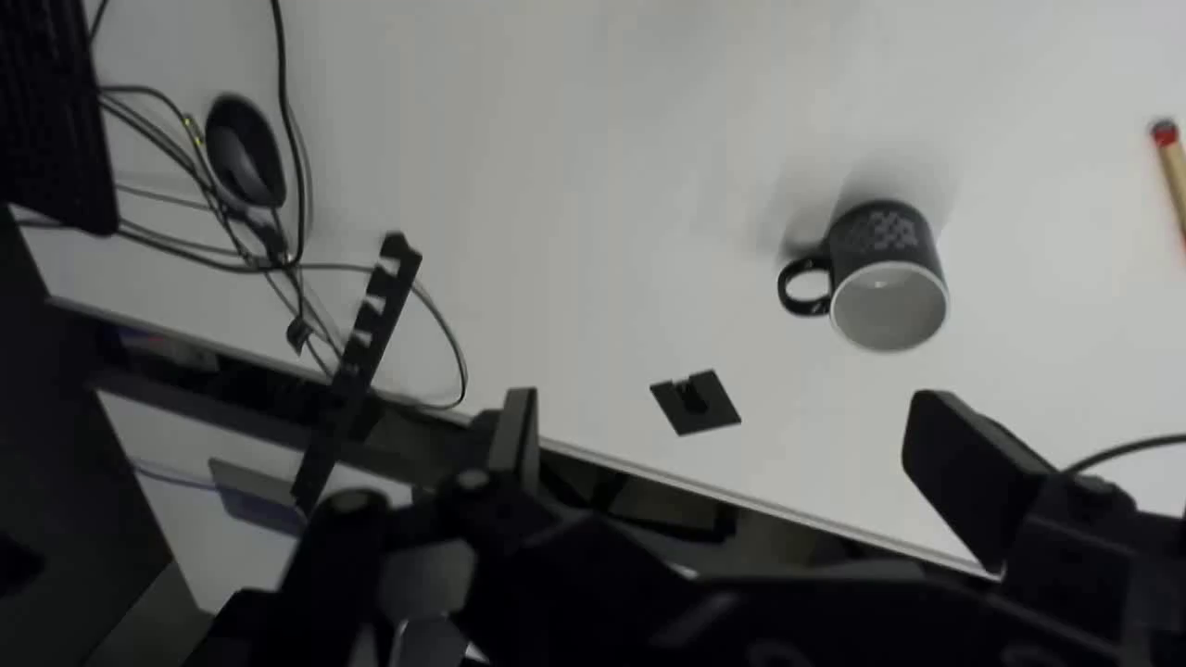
estimated width of the mouse located at (241,140): 68 mm
the mouse located at (241,140) maximum length: 111 mm
the mug located at (887,302) width, estimated: 98 mm
the mouse located at (241,140) z-depth: 680 mm
